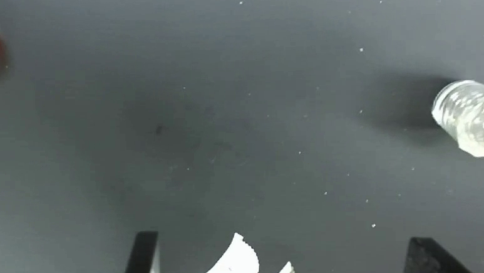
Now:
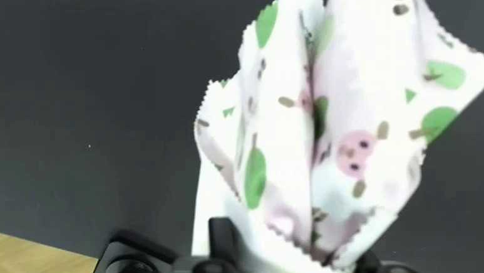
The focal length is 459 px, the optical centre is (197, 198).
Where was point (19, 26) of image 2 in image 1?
[76, 202]
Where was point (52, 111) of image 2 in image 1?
[88, 253]
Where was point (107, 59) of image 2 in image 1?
[132, 227]
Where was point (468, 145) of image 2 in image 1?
out of view
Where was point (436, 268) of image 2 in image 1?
out of view
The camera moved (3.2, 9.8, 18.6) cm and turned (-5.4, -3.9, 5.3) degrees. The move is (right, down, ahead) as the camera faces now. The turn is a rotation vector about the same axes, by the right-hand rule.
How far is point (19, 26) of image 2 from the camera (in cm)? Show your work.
Same point in image 1: (76, 202)
Lens distortion: small
Without the rotation = (76, 202) rotated by (5.4, 3.9, -5.3) degrees = (107, 169)
Disparity in y = 169 - 26 = 143 px
Pixels from centre = 169 - 198 = -29 px
Depth = (focal length * move down - pixels from centre * move ahead) / disparity = (459 * 9.8 - (-29) * 18.6) / 143 = (4498.2 - (-539.4)) / 143 = 5037.6 / 143 = 35.2 cm
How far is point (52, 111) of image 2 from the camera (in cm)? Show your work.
Same point in image 1: (88, 253)
Lens distortion: small
Without the rotation = (88, 253) rotated by (5.4, 3.9, -5.3) degrees = (125, 217)
Disparity in y = 217 - 111 = 106 px
Pixels from centre = 217 - 198 = 19 px
Depth = (focal length * move down - pixels from centre * move ahead) / disparity = (459 * 9.8 - 19 * 18.6) / 106 = (4498.2 - 353.4) / 106 = 4144.8 / 106 = 39.1 cm
